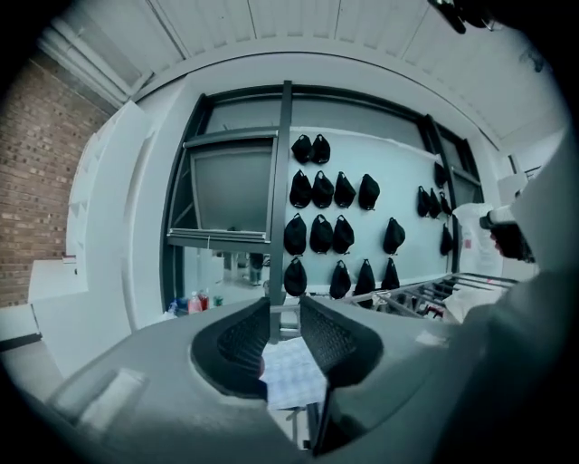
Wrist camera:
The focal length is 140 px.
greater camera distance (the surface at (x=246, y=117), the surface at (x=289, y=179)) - the surface at (x=246, y=117)
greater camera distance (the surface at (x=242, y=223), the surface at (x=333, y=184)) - the surface at (x=242, y=223)
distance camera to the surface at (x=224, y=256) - 111.3 centimetres
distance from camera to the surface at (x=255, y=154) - 105.1 centimetres
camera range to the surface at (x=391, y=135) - 107.8 centimetres
